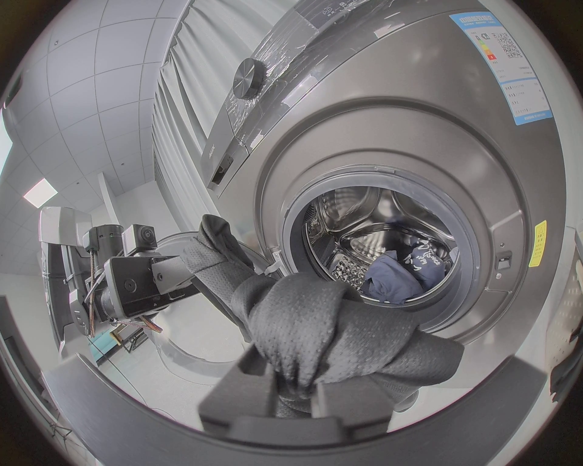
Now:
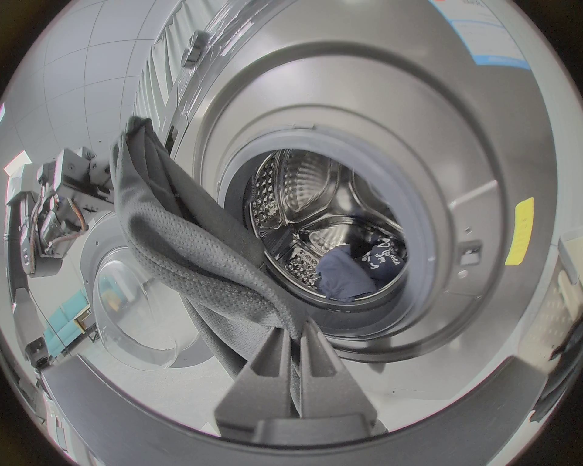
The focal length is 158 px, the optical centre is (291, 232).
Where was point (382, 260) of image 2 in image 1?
[424, 262]
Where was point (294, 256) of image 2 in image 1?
[338, 262]
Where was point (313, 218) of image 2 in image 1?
[354, 227]
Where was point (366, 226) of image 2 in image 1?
[403, 229]
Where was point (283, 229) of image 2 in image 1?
[327, 238]
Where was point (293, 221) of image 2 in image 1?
[334, 229]
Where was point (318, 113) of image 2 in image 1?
[395, 158]
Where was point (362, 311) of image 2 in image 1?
[416, 310]
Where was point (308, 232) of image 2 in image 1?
[348, 239]
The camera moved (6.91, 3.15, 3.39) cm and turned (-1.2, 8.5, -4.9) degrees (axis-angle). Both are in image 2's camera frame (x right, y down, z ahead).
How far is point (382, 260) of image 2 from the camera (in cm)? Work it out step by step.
Match in image 1: (424, 262)
Lens distortion: too large to triangulate
Depth by eye ≈ 38.9 cm
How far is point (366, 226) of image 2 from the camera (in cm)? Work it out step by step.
Match in image 1: (403, 229)
Lens distortion: too large to triangulate
Depth by eye ≈ 44.0 cm
